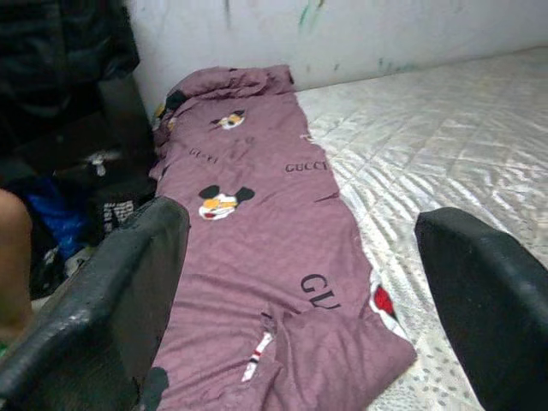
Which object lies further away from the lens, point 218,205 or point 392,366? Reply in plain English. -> Of the two, point 218,205 and point 392,366, the farther is point 218,205.
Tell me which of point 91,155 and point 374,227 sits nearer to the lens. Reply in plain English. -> Of point 91,155 and point 374,227, nearest the camera position is point 374,227.
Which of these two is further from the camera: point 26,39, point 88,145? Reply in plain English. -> Between point 26,39 and point 88,145, the object deeper in the scene is point 88,145.
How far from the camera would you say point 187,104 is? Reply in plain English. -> The picture puts point 187,104 at a depth of 132.5 centimeters.
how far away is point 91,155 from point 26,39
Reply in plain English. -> Straight-line distance, point 26,39 to point 91,155: 34.7 centimeters.
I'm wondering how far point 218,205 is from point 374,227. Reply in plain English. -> The estimated distance from point 218,205 to point 374,227 is 34.8 centimeters.
